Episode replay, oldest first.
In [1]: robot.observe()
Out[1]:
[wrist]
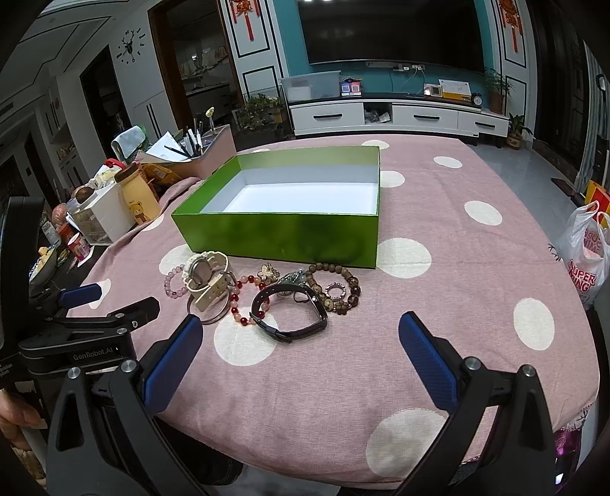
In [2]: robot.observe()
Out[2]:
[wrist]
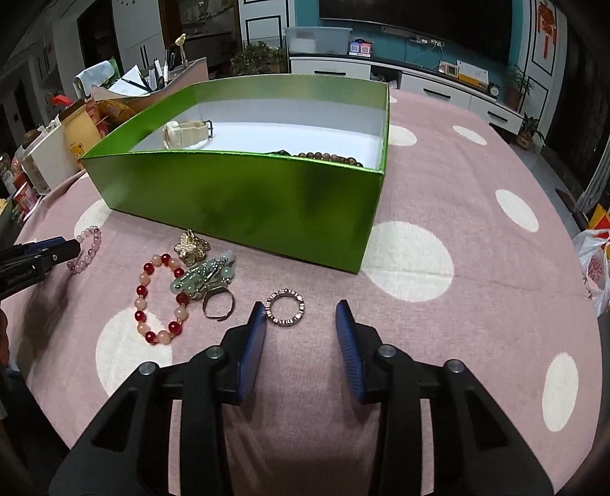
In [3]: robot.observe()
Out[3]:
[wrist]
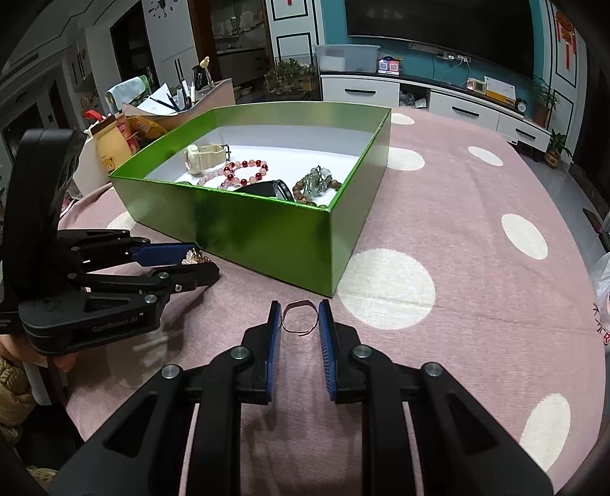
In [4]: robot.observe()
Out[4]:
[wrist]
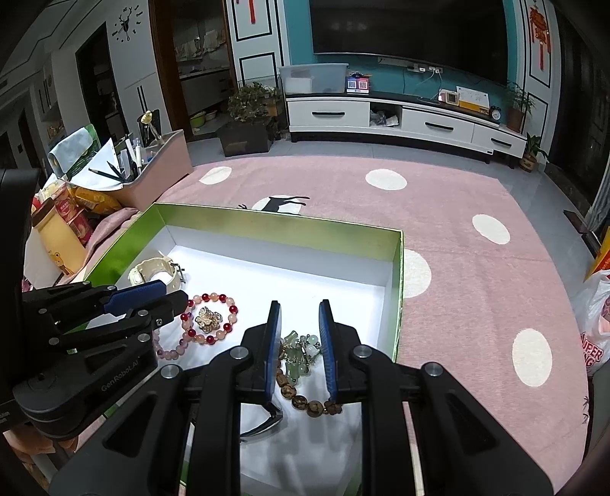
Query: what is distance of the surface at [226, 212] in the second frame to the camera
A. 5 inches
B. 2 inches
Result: A.
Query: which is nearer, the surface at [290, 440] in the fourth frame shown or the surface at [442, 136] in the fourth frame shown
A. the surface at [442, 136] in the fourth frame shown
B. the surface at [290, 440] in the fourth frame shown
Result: B.
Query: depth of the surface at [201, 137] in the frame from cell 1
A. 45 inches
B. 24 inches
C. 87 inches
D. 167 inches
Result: B.
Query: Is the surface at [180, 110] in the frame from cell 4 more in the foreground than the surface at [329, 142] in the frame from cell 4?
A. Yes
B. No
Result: B.
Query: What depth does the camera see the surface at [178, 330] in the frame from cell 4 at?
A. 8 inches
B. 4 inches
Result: A.
